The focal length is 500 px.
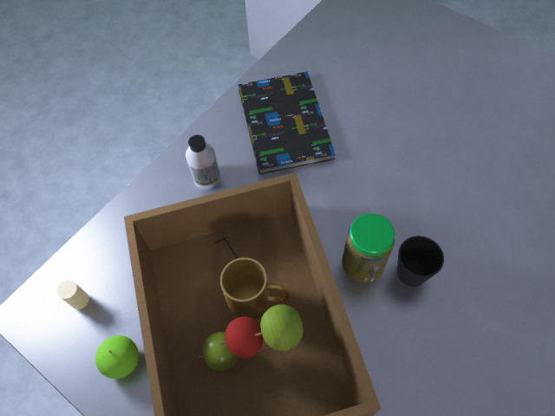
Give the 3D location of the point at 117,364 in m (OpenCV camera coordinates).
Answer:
(-0.250, 0.244, 0.783)

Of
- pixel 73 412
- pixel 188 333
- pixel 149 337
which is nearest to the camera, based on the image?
pixel 149 337

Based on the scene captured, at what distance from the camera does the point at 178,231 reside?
2.972 ft

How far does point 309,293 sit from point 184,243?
0.251 m

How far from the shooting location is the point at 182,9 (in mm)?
2468

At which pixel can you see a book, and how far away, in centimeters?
(285,123), 105.2 centimeters

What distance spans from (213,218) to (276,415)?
1.136 ft

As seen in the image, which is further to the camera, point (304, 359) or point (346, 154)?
point (346, 154)

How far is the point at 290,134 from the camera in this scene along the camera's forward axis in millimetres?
1037

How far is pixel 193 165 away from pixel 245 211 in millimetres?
130

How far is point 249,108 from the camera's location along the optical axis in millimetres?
1074

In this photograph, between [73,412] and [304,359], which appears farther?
[73,412]

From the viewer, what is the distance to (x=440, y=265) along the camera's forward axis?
824mm

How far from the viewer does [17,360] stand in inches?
65.58

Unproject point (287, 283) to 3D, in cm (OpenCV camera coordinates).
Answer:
(1.8, 13.6, 89.5)

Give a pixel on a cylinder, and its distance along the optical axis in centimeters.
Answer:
[73, 294], 83.9 centimeters

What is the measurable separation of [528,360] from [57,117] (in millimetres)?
2015

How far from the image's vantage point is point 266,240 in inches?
36.91

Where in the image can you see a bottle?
(202, 163)

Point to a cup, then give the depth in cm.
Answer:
(419, 260), 90.0 cm

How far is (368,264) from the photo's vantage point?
81.6 cm
